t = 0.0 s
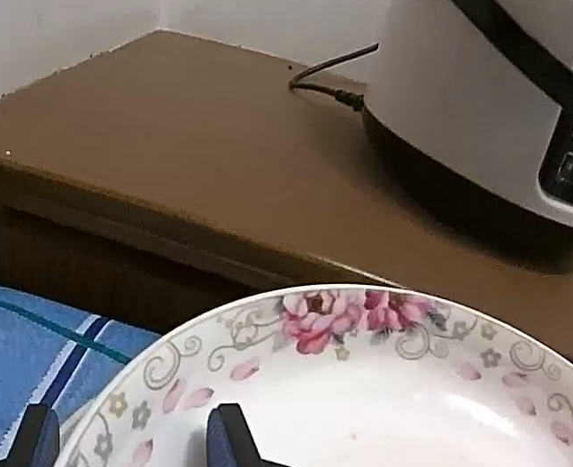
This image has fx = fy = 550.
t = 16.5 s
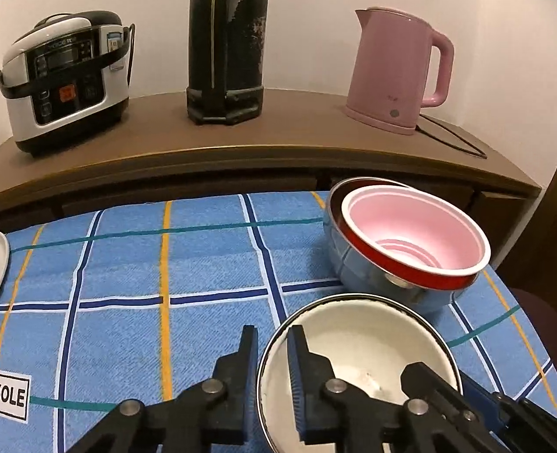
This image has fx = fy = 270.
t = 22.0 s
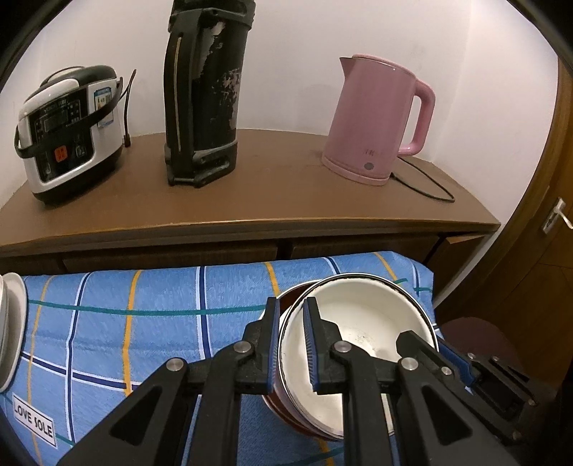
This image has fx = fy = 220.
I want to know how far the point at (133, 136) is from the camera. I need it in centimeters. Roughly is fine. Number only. 43
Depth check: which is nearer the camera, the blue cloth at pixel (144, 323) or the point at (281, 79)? blue cloth at pixel (144, 323)
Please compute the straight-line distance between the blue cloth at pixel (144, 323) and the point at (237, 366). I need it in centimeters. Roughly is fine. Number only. 16
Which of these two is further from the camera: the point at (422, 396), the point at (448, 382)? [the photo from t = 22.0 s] point at (448, 382)
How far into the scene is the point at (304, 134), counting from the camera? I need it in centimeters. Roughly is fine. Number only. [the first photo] 40
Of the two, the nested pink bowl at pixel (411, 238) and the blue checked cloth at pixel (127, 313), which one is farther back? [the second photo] nested pink bowl
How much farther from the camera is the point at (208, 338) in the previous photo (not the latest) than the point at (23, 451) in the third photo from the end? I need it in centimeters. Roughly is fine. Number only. 7
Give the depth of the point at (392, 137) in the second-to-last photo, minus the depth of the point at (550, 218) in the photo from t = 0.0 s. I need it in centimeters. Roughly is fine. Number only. 9
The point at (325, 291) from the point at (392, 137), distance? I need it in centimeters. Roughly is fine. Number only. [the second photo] 32
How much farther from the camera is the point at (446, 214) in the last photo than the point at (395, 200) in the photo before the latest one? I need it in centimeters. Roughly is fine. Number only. 14
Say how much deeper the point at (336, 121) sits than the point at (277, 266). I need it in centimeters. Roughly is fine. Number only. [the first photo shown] 19
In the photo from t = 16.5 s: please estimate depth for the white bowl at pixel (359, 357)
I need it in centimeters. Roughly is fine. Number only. 14
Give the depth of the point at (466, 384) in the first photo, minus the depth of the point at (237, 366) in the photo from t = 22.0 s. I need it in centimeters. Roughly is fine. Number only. 9
